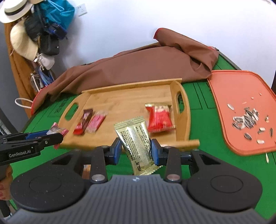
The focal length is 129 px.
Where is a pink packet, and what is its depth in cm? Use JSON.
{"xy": [96, 123], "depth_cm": 33.1}
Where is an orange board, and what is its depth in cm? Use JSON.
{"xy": [222, 103], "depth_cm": 29.9}
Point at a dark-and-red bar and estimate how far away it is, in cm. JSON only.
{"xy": [84, 121], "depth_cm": 33.8}
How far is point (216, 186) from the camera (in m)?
0.043
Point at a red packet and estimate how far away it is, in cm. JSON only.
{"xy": [159, 117], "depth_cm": 26.4}
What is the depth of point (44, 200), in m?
0.032
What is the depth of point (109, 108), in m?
0.382
